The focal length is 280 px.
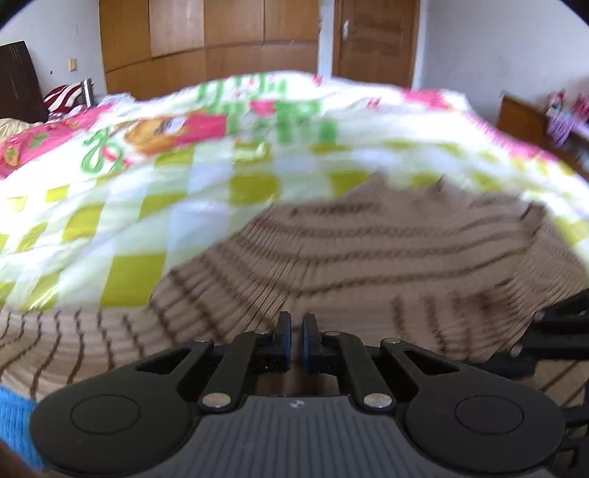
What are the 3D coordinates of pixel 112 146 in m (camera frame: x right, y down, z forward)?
(-0.313, -0.185, 0.365)

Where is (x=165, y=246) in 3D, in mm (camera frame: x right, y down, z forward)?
(-115, -8, 222)

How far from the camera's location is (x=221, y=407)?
5.6cm

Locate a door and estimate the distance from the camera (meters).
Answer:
(371, 40), 1.978 meters

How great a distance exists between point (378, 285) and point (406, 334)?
0.147ft

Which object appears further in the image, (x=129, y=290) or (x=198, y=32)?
(x=198, y=32)

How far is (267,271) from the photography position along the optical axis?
202mm

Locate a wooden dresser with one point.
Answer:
[522, 117]

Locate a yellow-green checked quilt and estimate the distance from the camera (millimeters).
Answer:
(155,205), 272 millimeters

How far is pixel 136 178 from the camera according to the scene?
307 mm

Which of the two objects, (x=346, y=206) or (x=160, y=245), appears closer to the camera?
(x=160, y=245)

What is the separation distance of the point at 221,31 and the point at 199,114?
1.648 m

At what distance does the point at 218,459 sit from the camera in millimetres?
41

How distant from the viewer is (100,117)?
668mm

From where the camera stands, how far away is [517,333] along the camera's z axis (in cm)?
16.1

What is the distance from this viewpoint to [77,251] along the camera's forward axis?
217 mm

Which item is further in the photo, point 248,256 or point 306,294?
point 248,256

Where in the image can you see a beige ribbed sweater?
(385, 254)

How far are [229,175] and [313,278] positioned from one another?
18.6cm

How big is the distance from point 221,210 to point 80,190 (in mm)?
257

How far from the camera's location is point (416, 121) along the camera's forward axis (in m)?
0.429
